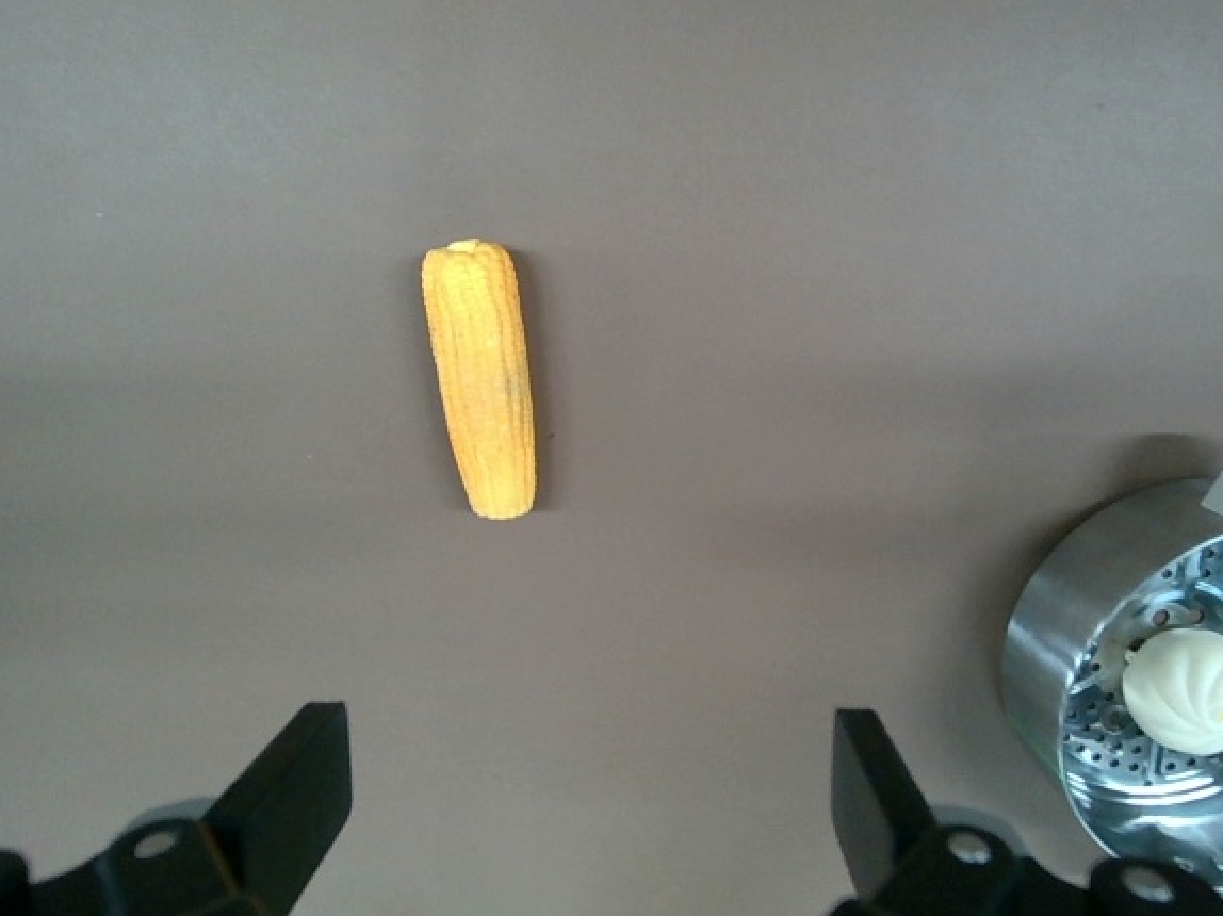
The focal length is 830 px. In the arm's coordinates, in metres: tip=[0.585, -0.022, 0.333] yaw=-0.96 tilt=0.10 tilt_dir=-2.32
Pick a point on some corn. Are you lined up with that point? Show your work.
Corn: pixel (469, 290)
Spot straight below the gripper: (617, 409)
Gap right in the image ≈ -0.074 m
Gap up in the image ≈ 0.072 m
Image right, in the arm's axes = (cos(yaw), sin(yaw)) = (cos(-0.96), sin(-0.96)) = (0.574, -0.819)
Image up, in the arm's axes = (-sin(yaw), cos(yaw)) = (0.819, 0.574)
Move = gap right * image right + gap up * image up = -0.074 * (0.574, -0.819) + 0.072 * (0.819, 0.574) = (0.016, 0.102) m
Goal = tip + move = (0.585, -0.022) + (0.016, 0.102) = (0.601, 0.080) m
Length of the move = sqrt(0.016^2 + 0.102^2) = 0.103 m
Lined up (within 0.02 m)? 0.103 >= 0.02, so no
